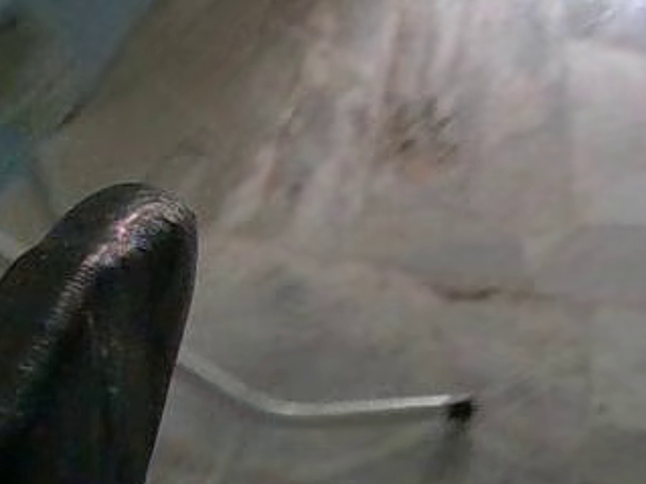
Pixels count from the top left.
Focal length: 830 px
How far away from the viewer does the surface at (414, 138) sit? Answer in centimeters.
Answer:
126.5cm.
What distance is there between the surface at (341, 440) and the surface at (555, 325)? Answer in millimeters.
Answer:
280mm.
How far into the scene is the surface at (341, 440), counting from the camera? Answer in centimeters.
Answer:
96.0cm.
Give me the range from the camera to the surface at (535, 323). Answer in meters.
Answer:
0.966m.
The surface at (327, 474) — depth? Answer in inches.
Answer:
37.0in.
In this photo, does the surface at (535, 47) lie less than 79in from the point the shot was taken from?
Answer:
Yes.
